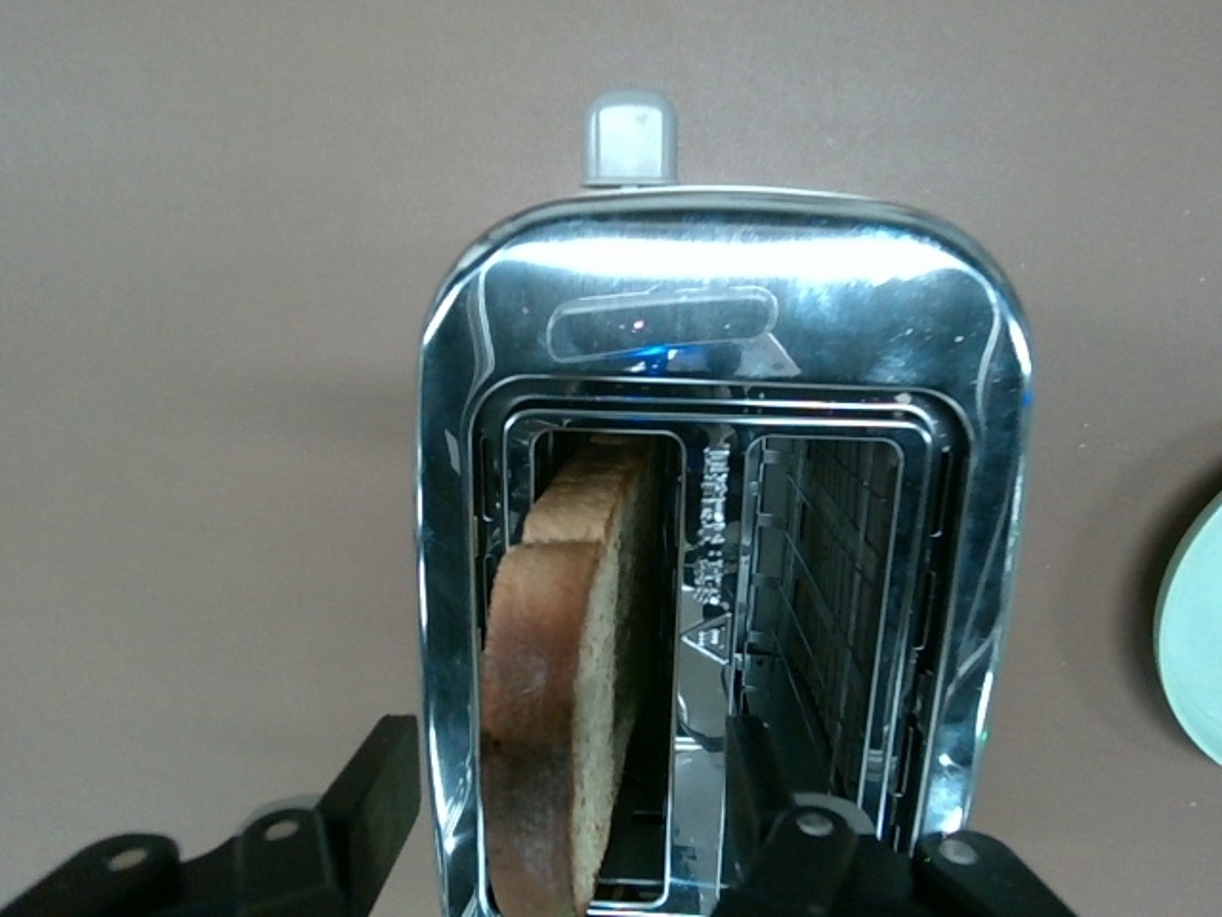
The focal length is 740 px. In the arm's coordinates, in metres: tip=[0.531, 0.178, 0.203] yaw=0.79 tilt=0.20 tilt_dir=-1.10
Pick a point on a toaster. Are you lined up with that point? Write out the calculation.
Toaster: pixel (816, 354)
Where the gripper would land: (570, 746)
Error right in the image ≈ 0.056 m
Error up in the image ≈ 0.083 m
Image right, in the arm's axes = (cos(yaw), sin(yaw)) = (cos(0.79), sin(0.79)) = (0.704, 0.710)
Image up, in the arm's axes = (-sin(yaw), cos(yaw)) = (-0.710, 0.704)
Move = error right × image right + error up × image up = 0.056 × (0.704, 0.710) + 0.083 × (-0.710, 0.704) = (-0.020, 0.098) m
Target = tip + move = (0.531, 0.178) + (-0.020, 0.098) = (0.511, 0.276) m
Distance to move = √((-0.020)² + 0.098²) = 0.100 m
Lined up (within 0.02 m)? 0.100 ≥ 0.02, so no
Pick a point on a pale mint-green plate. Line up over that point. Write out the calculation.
Pale mint-green plate: pixel (1190, 602)
Where the gripper would land: (570, 746)
Error right in the image ≈ 0.278 m
Error up in the image ≈ -0.063 m (measured parallel to the ground, though from here the point appears above the landing spot)
Image right, in the arm's axes = (cos(yaw), sin(yaw)) = (cos(0.79), sin(0.79)) = (0.704, 0.710)
Image up, in the arm's axes = (-sin(yaw), cos(yaw)) = (-0.710, 0.704)
Move = error right × image right + error up × image up = 0.278 × (0.704, 0.710) + (-0.063) × (-0.710, 0.704) = (0.240, 0.153) m
Target = tip + move = (0.531, 0.178) + (0.240, 0.153) = (0.771, 0.331) m
Distance to move = √(0.240² + 0.153²) = 0.285 m
Already lined up (within 0.02 m)? 0.285 ≥ 0.02, so no
